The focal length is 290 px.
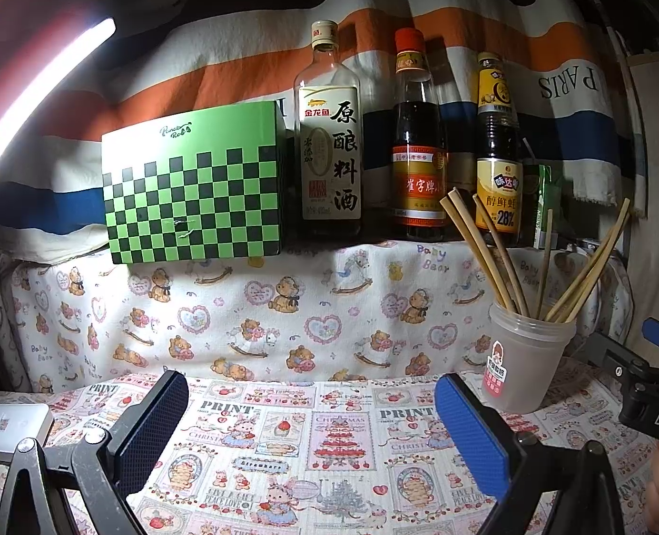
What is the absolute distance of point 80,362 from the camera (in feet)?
0.90

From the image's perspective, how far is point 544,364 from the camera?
206 millimetres

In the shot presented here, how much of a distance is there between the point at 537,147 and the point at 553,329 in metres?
0.28

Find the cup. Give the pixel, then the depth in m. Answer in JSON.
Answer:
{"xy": [524, 361], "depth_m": 0.212}

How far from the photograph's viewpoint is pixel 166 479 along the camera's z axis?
150 mm

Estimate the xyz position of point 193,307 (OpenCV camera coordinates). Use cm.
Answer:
(-13.6, 3.9, 26.8)

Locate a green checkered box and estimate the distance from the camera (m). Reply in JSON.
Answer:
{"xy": [194, 185], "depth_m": 0.219}

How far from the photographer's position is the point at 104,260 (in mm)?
258

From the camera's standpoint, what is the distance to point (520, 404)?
0.726 feet

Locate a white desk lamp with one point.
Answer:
(6, 419)

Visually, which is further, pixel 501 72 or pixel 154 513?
pixel 501 72

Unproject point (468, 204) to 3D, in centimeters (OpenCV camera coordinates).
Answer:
(17.1, -7.9, 32.5)

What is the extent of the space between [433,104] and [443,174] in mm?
80

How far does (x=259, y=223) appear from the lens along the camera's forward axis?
233mm

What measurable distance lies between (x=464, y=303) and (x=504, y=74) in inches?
11.21

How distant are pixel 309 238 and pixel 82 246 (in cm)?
29.8

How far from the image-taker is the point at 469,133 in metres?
0.29

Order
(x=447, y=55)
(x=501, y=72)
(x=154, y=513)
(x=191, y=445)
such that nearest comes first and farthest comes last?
1. (x=154, y=513)
2. (x=191, y=445)
3. (x=501, y=72)
4. (x=447, y=55)

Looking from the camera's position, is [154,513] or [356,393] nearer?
[154,513]

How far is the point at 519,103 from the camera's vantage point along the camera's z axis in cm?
29.4
